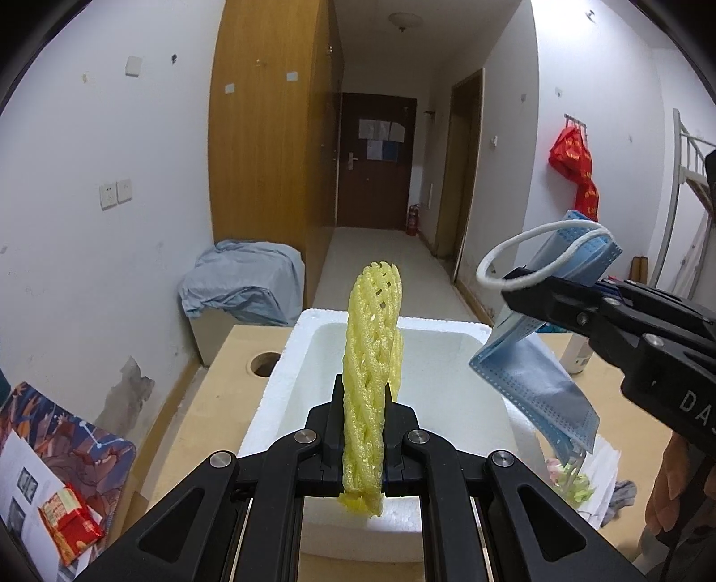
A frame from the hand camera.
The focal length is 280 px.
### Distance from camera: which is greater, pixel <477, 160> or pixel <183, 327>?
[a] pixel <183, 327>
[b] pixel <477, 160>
[b] pixel <477, 160>

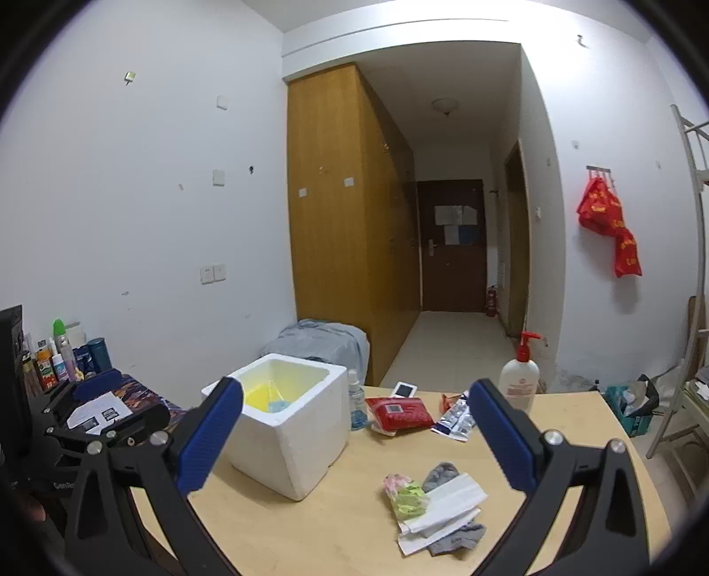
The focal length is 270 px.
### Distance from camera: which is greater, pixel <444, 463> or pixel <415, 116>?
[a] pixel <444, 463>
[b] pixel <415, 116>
[b] pixel <415, 116>

